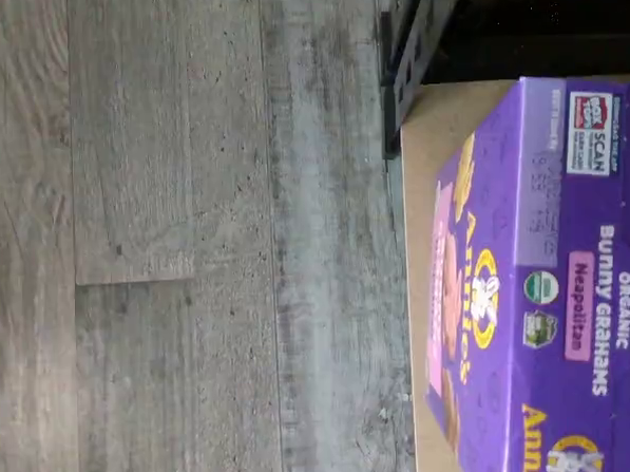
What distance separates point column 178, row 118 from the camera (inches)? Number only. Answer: 18.6
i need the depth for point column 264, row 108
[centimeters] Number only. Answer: 47.2
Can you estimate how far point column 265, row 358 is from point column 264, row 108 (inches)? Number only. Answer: 7.2
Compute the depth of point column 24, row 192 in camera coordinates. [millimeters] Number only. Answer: 469
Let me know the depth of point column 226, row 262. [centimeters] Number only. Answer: 46.3
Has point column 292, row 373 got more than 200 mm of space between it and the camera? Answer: yep
